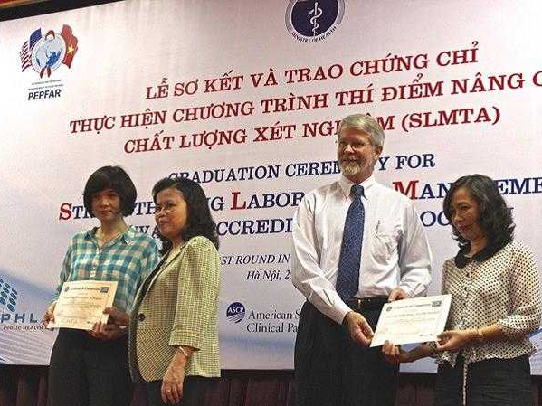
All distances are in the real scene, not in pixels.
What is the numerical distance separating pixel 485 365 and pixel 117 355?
1344 millimetres

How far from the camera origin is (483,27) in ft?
13.0

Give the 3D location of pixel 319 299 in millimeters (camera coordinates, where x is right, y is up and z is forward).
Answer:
(160, -317, 2807)

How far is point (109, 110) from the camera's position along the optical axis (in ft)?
15.7

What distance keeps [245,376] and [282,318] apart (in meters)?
0.38

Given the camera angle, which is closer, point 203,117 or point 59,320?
point 59,320

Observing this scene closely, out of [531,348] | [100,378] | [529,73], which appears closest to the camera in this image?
[531,348]

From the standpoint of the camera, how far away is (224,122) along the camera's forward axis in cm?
446

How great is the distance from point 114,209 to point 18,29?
2.32m

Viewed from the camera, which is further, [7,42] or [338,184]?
[7,42]

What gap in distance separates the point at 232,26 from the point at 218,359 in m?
2.25

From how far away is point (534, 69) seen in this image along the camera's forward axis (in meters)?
3.78

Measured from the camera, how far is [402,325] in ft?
8.60

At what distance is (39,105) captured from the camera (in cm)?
498

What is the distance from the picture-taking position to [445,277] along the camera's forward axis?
281cm

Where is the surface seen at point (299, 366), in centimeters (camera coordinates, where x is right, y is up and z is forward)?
(10, -55, 287)

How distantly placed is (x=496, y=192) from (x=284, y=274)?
151cm

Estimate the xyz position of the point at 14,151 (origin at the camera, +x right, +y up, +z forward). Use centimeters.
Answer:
(-147, 29, 493)

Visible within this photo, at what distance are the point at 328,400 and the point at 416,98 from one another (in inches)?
67.9

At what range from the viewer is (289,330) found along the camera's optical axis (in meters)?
3.99

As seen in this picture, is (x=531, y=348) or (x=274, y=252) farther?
(x=274, y=252)

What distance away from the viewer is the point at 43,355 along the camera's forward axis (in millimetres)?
4485

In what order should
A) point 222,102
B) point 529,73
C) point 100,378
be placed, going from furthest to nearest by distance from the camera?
point 222,102 → point 529,73 → point 100,378
